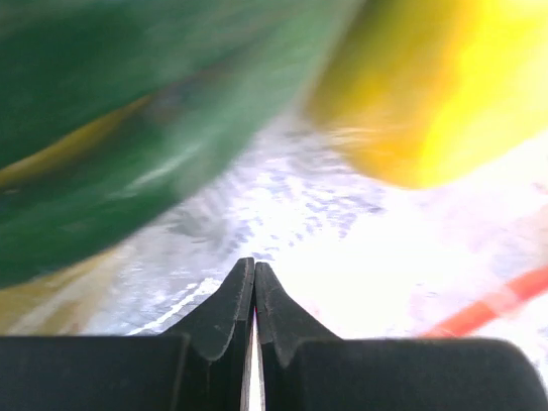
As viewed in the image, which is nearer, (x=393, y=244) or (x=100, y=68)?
(x=100, y=68)

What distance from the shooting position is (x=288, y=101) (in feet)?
0.48

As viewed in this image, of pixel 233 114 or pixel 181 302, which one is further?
pixel 181 302

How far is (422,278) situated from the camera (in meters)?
0.22

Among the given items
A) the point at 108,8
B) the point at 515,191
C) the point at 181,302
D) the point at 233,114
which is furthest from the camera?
the point at 515,191

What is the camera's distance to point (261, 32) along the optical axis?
0.13 m

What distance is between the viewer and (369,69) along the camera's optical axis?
0.14 meters

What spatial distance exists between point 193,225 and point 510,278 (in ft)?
0.71

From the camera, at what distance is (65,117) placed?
0.381 ft

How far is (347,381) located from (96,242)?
0.12m

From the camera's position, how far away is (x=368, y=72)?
144 mm

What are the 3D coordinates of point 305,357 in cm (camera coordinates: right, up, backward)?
(0.3, -1.3, -3.3)

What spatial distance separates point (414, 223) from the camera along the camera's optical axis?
201 millimetres

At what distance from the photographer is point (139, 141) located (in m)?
0.13

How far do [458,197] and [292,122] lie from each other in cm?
10.8

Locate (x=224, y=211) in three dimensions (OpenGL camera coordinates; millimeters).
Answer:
(-19, -2, -154)

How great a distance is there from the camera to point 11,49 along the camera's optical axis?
0.11 meters

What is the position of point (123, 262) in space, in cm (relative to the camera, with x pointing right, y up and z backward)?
(-5.6, -2.1, -14.4)

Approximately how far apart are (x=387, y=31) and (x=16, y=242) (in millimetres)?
141

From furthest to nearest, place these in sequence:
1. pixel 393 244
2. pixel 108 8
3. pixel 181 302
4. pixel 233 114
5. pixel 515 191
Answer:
pixel 515 191
pixel 393 244
pixel 181 302
pixel 233 114
pixel 108 8

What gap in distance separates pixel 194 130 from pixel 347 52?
62mm

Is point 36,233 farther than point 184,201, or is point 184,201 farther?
point 184,201

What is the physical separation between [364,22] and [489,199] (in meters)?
0.13
